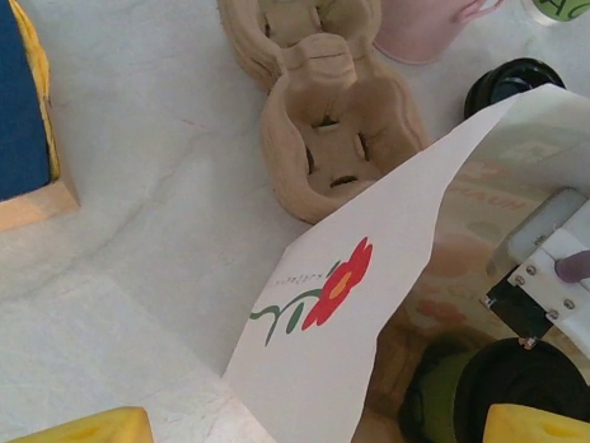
What's the 3D distance the spot at 65,309 to the spot at 487,350 (cm)? Answer in JSON. Answer: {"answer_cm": 27.7}
I'm checking: the spot at 65,309 further than 40 centimetres from the camera? Answer in JSON. Answer: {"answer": false}
From this vantage point, how far off is the spot at 487,350 (cm)? Answer in JSON. Answer: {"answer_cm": 29.1}
Find the distance between the spot at 533,377 and the camera. [cm] Answer in JSON. Answer: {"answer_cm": 26.7}
